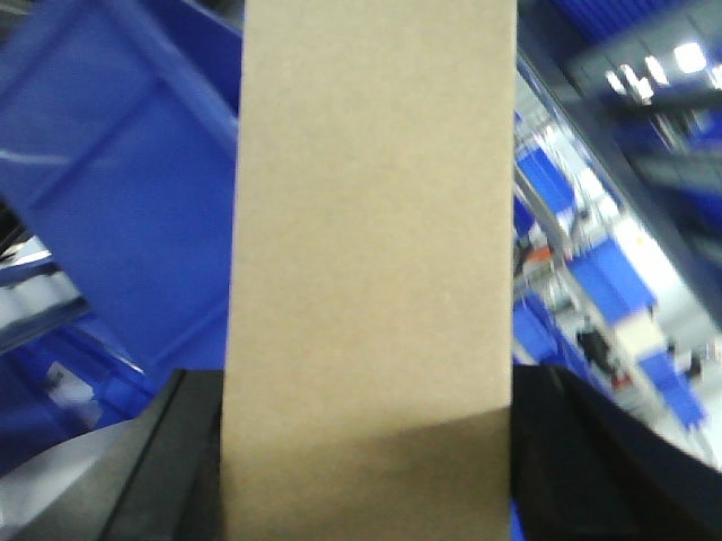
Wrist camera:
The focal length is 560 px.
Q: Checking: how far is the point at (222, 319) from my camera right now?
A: 0.390 m.
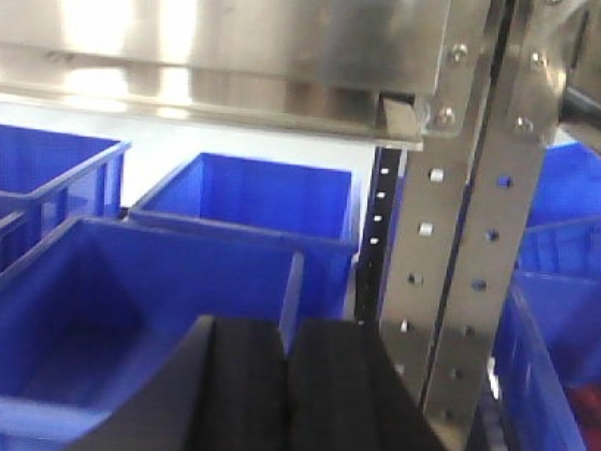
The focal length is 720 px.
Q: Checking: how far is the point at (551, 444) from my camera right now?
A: 0.762 m.
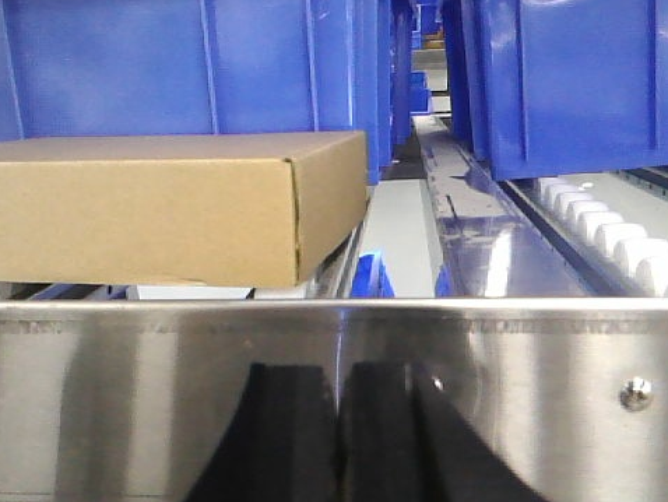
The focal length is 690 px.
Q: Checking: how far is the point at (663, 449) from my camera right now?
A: 0.199 m.
